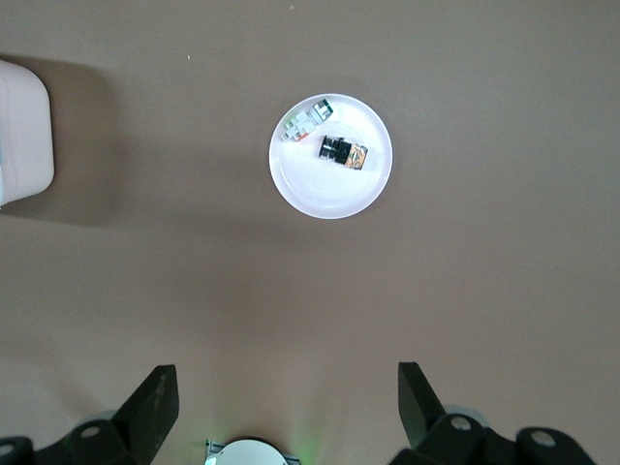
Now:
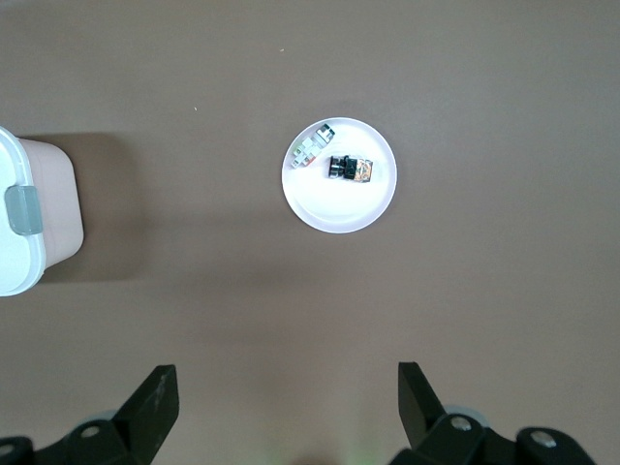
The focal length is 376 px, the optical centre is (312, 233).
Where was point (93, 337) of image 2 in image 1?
[54, 278]
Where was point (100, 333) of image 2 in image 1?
[62, 276]
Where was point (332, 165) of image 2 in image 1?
[324, 145]
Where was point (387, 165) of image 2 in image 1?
[383, 155]
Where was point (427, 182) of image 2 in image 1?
[422, 181]
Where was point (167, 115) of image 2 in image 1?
[157, 59]
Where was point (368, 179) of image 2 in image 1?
[360, 167]
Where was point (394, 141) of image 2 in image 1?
[395, 131]
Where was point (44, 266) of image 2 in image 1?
[2, 201]
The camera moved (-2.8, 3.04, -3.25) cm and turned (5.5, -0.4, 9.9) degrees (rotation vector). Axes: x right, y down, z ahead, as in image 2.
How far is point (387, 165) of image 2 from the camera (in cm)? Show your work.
In image 1: (383, 155)
Lens distortion: small
With the camera's turn undone = (383, 155) rotated by (-5.5, 0.4, -9.9) degrees = (373, 181)
Parallax in y = 181 - 165 = 16 px
Pixels from centre = 181 - 233 = -52 px
Depth = (focal length * move down - pixels from centre * move ahead) / parallax = (376 * 3.04 - (-52) * (-3.25)) / 16 = (1143.04 - 169) / 16 = 974.04 / 16 = 60.9 cm
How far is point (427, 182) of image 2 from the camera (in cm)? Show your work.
In image 1: (422, 181)
Lens distortion: small
With the camera's turn undone = (422, 181) rotated by (-5.5, 0.4, -9.9) degrees = (416, 199)
Parallax in y = 199 - 182 = 17 px
Pixels from centre = 199 - 233 = -34 px
Depth = (focal length * move down - pixels from centre * move ahead) / parallax = (376 * 3.04 - (-34) * (-3.25)) / 17 = (1143.04 - 110.5) / 17 = 1032.54 / 17 = 60.7 cm
